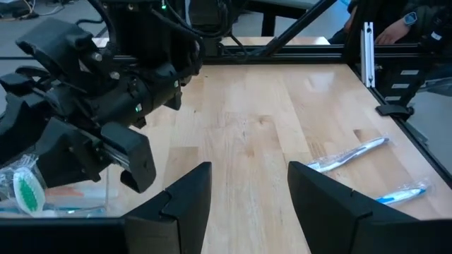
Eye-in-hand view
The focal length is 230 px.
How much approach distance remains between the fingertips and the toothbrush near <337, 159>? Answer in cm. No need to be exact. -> Approximately 22 centimeters.
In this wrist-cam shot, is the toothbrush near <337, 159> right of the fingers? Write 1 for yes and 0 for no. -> 1
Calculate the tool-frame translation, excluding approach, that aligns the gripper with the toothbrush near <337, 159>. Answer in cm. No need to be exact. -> Right by 16 centimeters and down by 11 centimeters.
